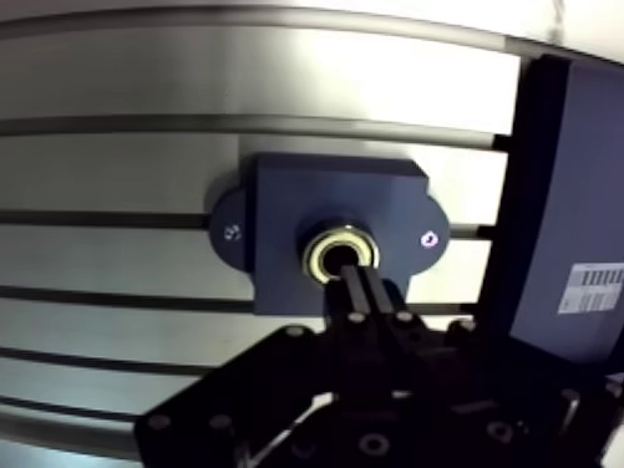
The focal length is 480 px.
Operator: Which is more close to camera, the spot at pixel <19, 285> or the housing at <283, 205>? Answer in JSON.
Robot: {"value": "housing at <283, 205>"}
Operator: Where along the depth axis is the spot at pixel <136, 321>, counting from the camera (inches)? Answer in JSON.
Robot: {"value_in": 10}
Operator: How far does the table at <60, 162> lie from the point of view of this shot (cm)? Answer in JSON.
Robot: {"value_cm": 21}
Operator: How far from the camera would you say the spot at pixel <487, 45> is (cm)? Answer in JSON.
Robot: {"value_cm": 21}
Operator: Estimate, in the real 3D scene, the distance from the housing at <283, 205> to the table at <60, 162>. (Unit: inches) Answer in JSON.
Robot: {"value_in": 4}
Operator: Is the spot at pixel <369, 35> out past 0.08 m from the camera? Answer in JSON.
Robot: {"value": true}
